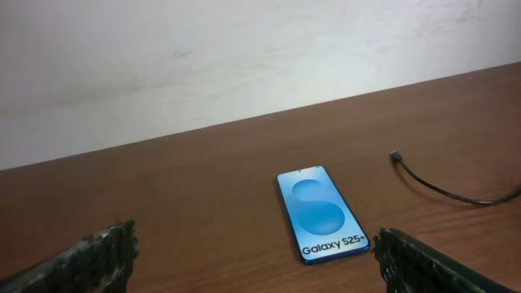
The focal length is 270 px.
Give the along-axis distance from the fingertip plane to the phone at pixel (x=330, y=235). 6.0 inches
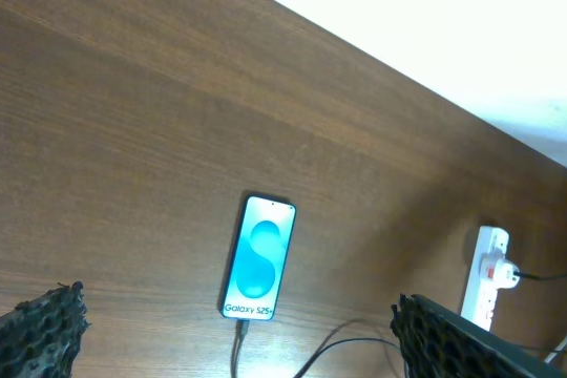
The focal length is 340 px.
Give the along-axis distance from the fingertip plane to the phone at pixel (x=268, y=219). 12.3 inches
